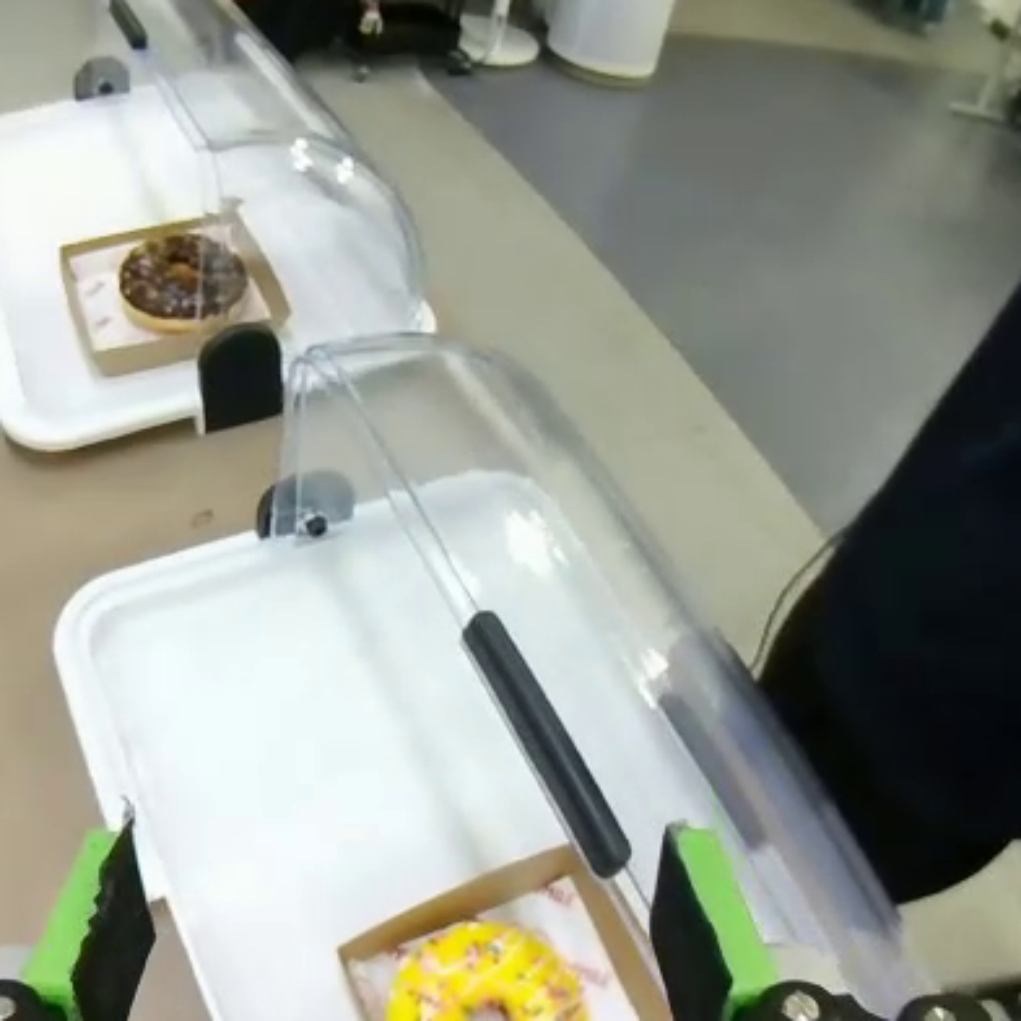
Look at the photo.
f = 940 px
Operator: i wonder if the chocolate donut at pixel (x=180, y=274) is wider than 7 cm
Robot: yes
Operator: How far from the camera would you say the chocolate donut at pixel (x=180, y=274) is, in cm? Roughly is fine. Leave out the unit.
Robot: 64
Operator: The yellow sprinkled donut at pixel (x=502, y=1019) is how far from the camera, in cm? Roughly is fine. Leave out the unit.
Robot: 39
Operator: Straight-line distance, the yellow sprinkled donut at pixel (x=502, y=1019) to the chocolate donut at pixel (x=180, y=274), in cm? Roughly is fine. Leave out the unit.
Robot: 52
